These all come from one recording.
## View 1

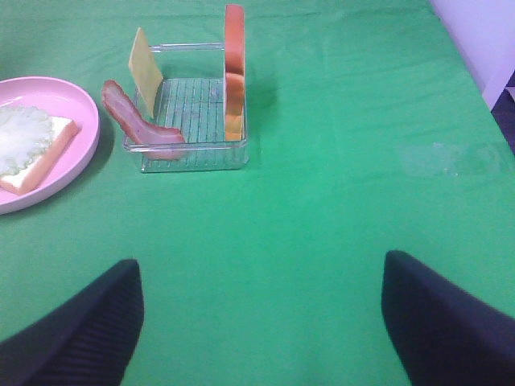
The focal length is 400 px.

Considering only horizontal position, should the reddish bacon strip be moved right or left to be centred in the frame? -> Right
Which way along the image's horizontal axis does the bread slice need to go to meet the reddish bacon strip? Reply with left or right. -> Right
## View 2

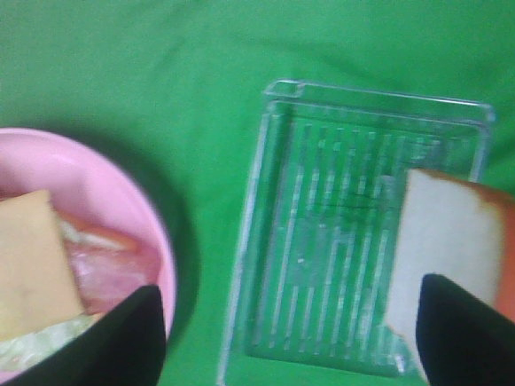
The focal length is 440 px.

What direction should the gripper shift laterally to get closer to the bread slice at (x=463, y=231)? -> Right
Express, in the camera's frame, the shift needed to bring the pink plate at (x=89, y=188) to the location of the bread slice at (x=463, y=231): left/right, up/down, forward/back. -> Right by 21.8 cm, down by 2.2 cm, back by 10.6 cm
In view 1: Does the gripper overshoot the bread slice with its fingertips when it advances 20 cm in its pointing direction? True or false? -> False
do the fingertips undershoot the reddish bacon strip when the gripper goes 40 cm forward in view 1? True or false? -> False
